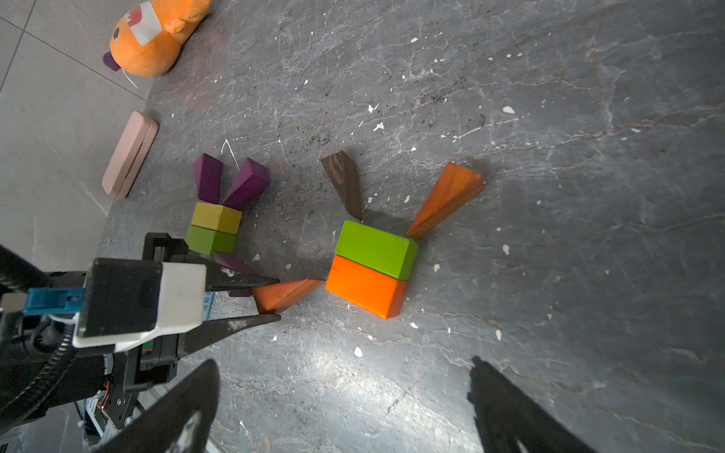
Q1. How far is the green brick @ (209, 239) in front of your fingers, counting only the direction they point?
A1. 20.5 cm

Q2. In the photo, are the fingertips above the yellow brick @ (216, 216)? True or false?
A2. false

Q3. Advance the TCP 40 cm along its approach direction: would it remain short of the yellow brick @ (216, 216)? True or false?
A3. false

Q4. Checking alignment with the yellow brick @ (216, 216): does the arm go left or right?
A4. left

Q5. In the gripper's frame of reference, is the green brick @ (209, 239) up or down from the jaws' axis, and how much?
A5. down 6.2 cm

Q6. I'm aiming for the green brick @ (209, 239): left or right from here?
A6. left

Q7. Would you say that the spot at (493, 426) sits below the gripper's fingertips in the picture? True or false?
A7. true

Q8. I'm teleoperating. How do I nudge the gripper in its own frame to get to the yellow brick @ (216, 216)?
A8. left 16.4 cm, then down 4.0 cm, then forward 21.8 cm

